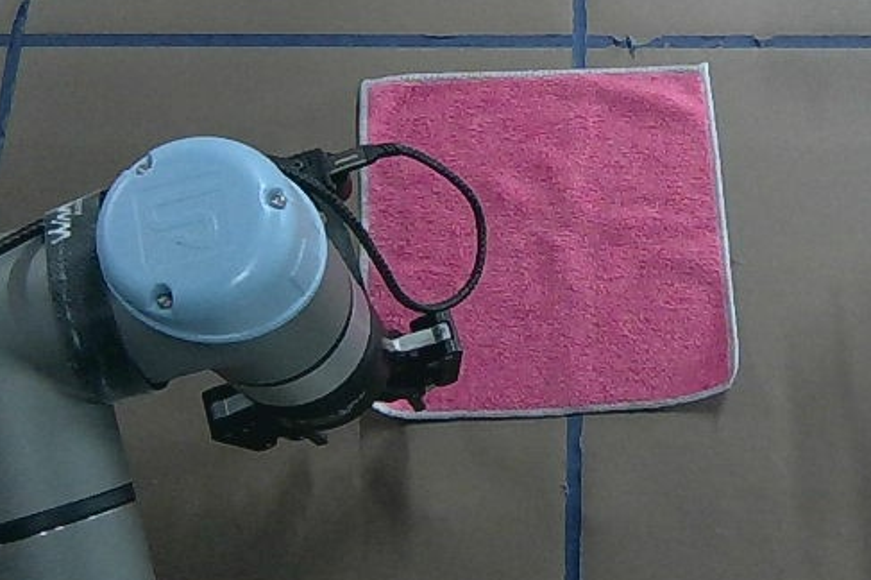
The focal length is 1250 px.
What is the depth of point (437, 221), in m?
0.84
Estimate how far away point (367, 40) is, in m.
0.90
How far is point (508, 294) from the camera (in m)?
0.83
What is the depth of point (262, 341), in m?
0.50
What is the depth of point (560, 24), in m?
0.90
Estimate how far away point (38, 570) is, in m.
0.47
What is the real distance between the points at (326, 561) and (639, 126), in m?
0.35
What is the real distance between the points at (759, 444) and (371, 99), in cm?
35.3
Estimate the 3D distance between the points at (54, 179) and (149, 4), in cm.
14.3
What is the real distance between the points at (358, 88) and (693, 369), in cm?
30.6
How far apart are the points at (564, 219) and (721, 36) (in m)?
0.18
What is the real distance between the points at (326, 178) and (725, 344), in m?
0.30
